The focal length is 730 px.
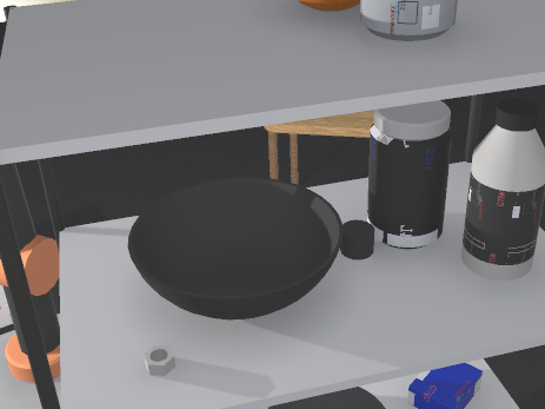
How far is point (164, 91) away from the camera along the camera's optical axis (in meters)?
0.409

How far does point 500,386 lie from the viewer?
770 millimetres

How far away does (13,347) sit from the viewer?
1.113m

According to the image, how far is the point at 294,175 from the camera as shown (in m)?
2.799

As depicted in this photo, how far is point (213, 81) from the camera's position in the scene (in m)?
0.418

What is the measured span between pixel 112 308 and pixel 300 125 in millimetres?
1726

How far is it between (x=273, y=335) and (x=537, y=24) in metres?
0.285

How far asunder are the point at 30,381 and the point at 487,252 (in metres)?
0.774

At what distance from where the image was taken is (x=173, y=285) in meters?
0.577

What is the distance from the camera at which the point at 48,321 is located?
1.079 m

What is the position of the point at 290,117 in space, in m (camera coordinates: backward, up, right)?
(-0.386, 0.046, 0.009)

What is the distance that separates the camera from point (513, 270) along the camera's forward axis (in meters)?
0.582

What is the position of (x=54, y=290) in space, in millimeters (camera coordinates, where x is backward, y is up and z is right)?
(-2343, -276, -701)

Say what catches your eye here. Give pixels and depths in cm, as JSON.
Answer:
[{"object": "bowl", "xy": [236, 245], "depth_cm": 63.0}, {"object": "box", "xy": [445, 390], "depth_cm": 73.3}, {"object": "bottle", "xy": [506, 195], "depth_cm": 54.5}, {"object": "nut", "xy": [158, 355], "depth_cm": 52.2}]

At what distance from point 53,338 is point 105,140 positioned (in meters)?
0.806
